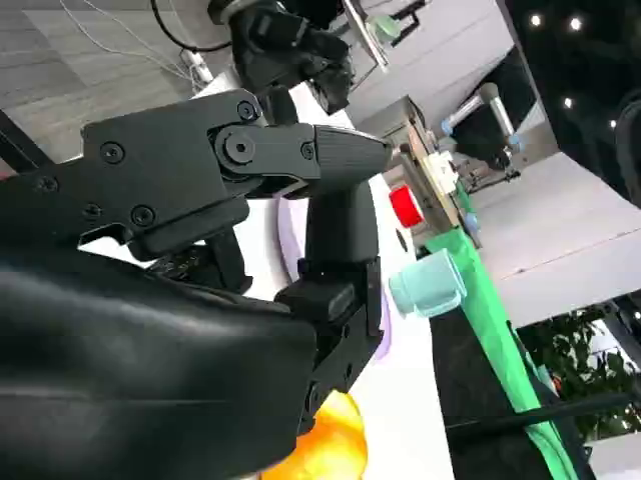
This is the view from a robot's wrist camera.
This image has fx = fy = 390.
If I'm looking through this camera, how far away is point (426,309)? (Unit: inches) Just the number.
21.3
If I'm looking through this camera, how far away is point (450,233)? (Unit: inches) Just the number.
48.4
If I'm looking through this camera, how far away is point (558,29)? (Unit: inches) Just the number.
114.6
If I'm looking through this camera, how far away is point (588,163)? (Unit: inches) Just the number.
136.2
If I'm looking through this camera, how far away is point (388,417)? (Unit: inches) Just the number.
14.9
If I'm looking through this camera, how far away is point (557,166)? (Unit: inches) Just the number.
107.2
